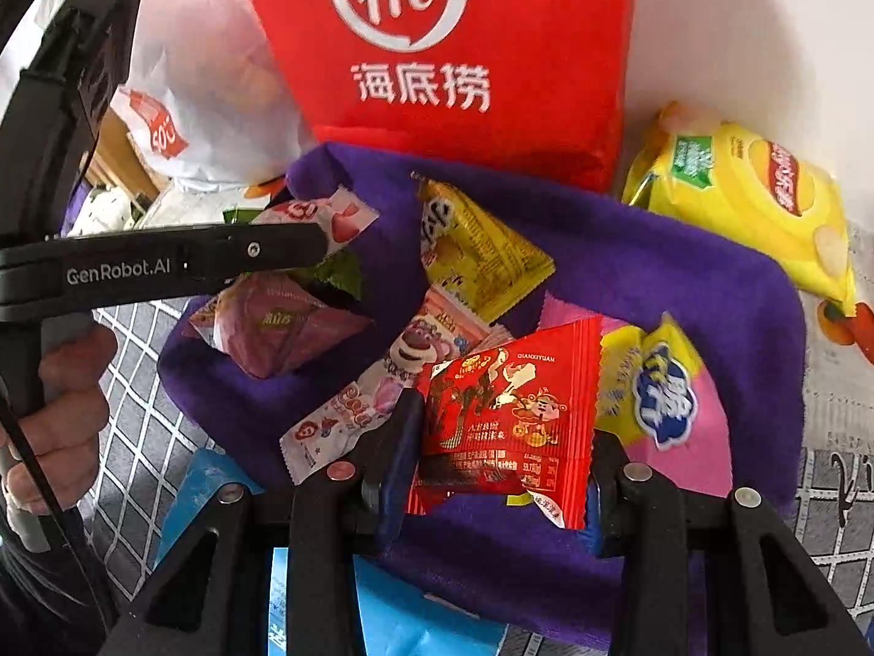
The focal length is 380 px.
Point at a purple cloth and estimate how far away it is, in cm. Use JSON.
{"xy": [634, 265], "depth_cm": 20.4}
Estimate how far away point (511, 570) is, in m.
0.137
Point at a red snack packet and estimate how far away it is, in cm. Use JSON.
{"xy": [510, 412], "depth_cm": 9.1}
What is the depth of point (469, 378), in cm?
10.5
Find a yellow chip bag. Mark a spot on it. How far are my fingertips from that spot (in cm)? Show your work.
Where the fingertips would meet: pixel (491, 408), depth ≈ 12.9 cm
Yellow chip bag: pixel (473, 254), depth ≈ 18.9 cm
Forward = object depth - fingertip depth = 18.9 - 12.9 = 6.0 cm
Right of the fingertips ≈ -0.9 cm
Down from the fingertips ≈ -6.1 cm
Total distance = √(forward² + right² + down²) = √(6.0² + (-0.9)² + (-6.1)²) = 8.6 cm
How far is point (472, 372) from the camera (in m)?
0.106
